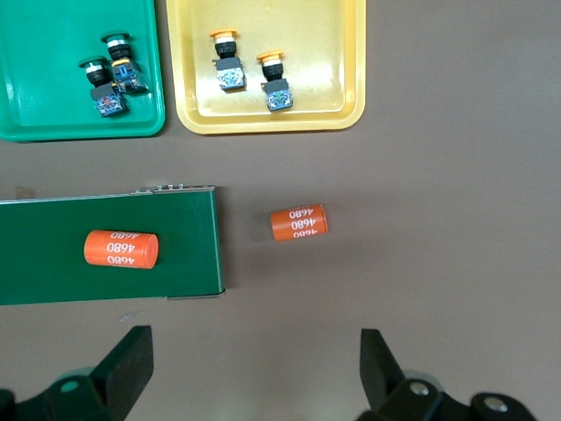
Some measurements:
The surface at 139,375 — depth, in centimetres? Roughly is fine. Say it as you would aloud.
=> fourteen centimetres
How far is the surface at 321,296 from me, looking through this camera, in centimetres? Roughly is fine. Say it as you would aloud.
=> fifty-nine centimetres
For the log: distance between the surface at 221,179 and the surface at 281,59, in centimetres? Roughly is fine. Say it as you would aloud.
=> twenty centimetres
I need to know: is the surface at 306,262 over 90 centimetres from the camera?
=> no
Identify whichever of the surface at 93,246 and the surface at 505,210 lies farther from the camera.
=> the surface at 505,210
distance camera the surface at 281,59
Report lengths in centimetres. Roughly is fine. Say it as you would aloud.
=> fifty-one centimetres
